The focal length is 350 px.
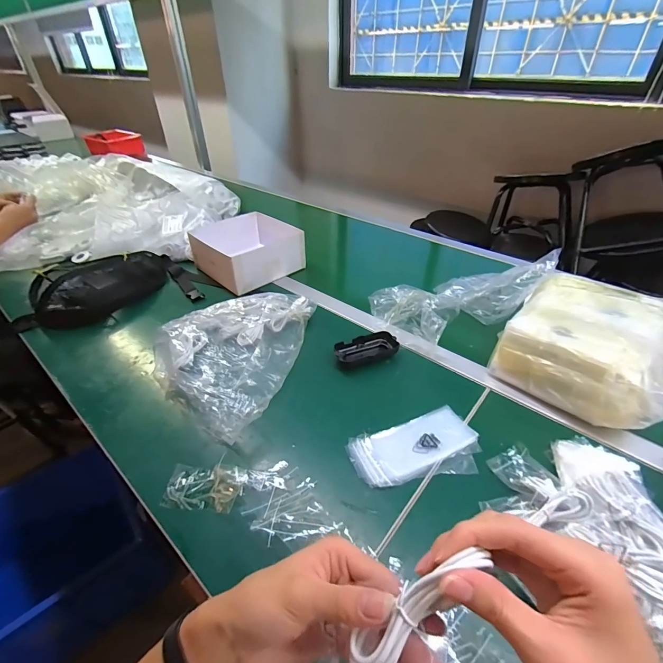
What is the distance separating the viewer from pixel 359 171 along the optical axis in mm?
2262

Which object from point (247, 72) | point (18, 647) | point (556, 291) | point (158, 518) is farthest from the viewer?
point (247, 72)

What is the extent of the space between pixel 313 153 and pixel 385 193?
0.528m

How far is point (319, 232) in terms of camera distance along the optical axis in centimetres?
249.2

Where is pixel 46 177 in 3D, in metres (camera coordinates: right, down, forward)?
(-0.972, -0.523, 1.189)

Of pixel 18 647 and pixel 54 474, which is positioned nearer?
pixel 18 647

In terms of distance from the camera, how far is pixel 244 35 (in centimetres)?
161.1

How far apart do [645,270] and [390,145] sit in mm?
1472

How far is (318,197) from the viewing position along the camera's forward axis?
2378mm

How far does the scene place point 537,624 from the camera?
0.167 metres

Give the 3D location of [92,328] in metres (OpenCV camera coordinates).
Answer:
(-0.493, -0.006, 0.721)

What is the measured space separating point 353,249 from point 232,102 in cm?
119.9

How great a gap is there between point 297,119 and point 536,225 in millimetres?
1514

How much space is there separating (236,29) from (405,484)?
199.9 centimetres

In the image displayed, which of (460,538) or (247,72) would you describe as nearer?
(460,538)

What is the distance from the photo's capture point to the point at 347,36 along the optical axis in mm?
1816

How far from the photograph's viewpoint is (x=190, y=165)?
2454 mm

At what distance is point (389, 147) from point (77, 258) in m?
1.844

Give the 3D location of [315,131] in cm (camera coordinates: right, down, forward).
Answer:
(-9.9, -122.6, 214.4)

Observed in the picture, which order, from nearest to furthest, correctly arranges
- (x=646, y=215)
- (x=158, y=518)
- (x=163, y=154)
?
(x=158, y=518)
(x=646, y=215)
(x=163, y=154)

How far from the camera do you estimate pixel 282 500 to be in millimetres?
409

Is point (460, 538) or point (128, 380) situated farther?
point (128, 380)

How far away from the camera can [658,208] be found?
1.242 meters
